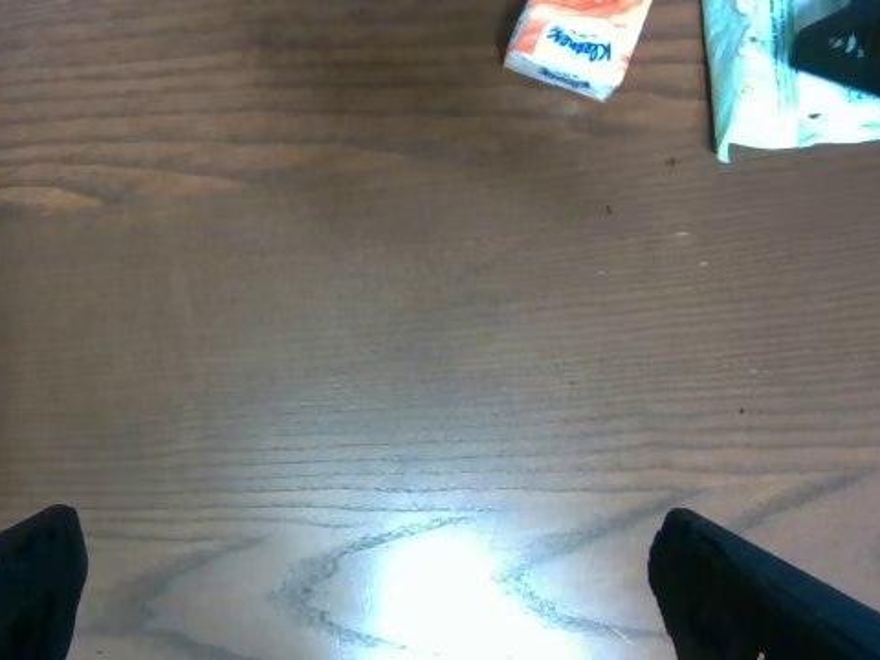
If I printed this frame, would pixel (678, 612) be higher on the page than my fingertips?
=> No.
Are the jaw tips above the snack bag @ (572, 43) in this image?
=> No.
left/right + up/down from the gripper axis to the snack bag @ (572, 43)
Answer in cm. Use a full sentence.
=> It's 9.4 centimetres right and 7.2 centimetres up in the gripper's frame.
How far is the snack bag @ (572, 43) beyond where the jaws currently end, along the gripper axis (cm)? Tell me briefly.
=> The snack bag @ (572, 43): 22.6 centimetres.
